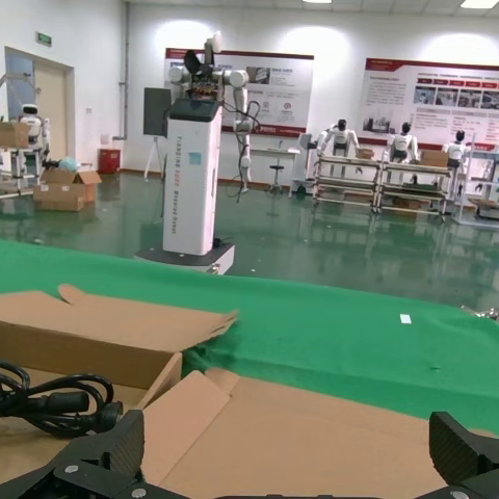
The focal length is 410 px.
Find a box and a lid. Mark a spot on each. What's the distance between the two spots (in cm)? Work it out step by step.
Box: at (5, 134), depth: about 481.1 cm
Lid: at (143, 324), depth: about 56.7 cm
Gap in the image plane: about 320.2 cm
Depth gap = 481.1 - 56.7 = 424.4 cm
Total distance = sqrt(gap in the image plane^2 + depth gap^2) = sqrt(320.2^2 + 424.4^2) = 531.6 cm
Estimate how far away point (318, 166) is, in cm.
612.7
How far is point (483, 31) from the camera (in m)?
5.840
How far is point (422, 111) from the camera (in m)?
6.214
